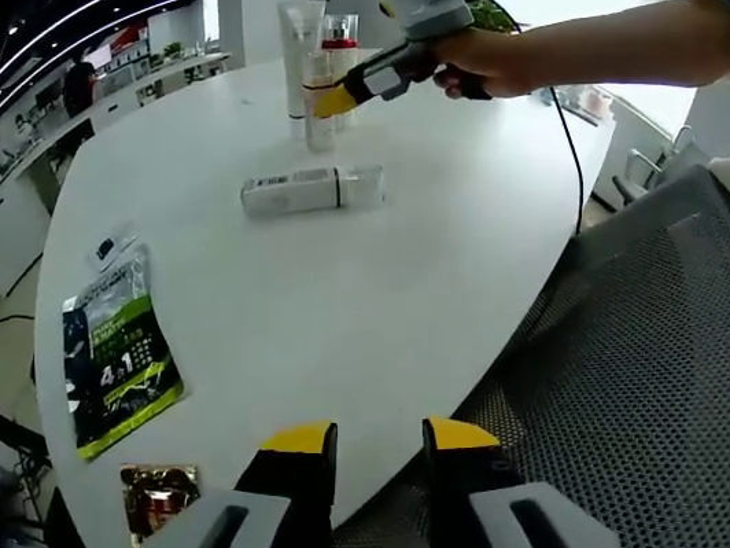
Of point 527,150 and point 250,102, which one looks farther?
point 250,102

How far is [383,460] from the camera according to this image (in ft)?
0.40

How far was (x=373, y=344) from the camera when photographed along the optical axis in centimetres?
16.4

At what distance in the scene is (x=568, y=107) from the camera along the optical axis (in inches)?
29.45

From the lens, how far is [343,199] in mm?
237

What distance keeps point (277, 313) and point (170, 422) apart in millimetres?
98

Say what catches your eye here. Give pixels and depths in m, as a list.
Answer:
- white table (376, 286): 0.191 m

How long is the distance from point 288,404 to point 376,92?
0.854ft

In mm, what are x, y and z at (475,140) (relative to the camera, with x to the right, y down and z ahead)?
(156, -193, 363)

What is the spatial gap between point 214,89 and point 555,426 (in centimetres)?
92.3

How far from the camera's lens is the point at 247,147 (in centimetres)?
32.6

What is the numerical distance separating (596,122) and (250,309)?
1.25 metres

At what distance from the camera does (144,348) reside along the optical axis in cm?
15.0

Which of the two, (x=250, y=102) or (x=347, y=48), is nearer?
(x=347, y=48)

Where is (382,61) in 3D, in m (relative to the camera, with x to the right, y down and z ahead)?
(0.014, -0.207, 0.225)

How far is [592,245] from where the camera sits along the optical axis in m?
0.21

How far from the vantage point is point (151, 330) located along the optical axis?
15.9 centimetres

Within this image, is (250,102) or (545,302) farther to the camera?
(250,102)
